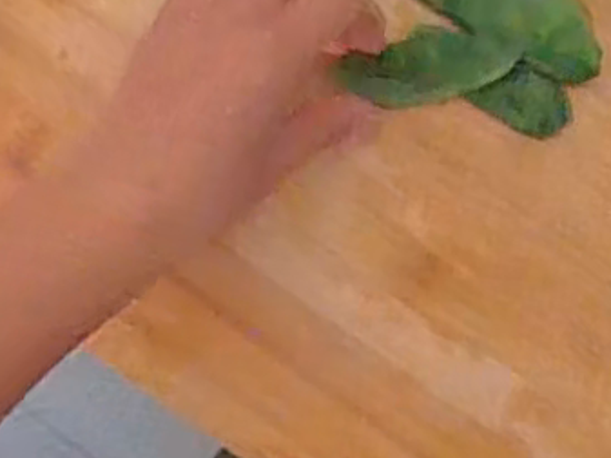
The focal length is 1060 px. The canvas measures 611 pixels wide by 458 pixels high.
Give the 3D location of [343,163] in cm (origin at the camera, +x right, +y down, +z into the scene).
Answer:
(1.5, -2.5, 40.1)

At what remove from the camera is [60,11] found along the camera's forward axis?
41.7cm

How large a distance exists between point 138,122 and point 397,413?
14.5cm

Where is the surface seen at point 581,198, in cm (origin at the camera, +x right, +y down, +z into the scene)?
(10.5, -1.2, 39.4)

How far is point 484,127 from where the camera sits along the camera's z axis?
1.305ft

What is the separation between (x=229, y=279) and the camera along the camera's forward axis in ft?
1.307

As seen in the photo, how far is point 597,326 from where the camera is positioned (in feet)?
1.284

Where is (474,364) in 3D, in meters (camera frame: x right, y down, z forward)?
(0.063, 0.051, 0.393)

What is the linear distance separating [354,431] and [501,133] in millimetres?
126

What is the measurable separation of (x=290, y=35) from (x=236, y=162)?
0.147 ft

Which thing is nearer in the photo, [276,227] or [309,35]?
[309,35]

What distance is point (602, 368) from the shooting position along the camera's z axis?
0.390 m

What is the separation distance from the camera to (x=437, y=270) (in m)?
0.399

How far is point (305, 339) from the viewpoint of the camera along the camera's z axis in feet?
1.308

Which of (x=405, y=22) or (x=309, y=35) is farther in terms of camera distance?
(x=405, y=22)

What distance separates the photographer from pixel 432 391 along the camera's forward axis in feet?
1.293

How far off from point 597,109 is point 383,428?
5.71 inches

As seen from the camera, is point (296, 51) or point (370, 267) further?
point (370, 267)

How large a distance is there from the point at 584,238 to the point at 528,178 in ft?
0.102

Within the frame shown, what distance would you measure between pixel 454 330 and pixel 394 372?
27 mm

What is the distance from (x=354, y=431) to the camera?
0.395m
